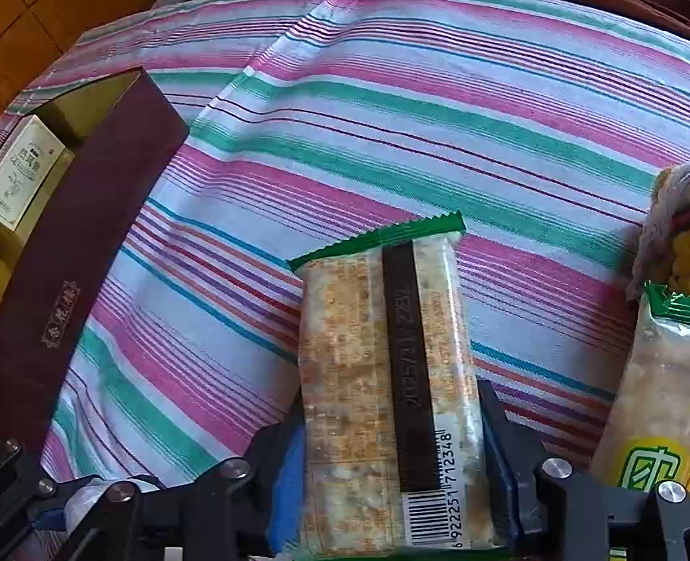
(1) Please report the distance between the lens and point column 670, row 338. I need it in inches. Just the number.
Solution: 2.8
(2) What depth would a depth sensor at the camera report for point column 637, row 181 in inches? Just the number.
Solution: 5.3
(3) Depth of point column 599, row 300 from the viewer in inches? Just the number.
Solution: 4.7
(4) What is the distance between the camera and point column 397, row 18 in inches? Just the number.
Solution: 8.8
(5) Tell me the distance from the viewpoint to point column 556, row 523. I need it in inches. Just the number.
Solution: 2.3
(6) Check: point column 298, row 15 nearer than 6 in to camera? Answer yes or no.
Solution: No
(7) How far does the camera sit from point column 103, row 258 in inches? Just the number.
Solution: 7.4
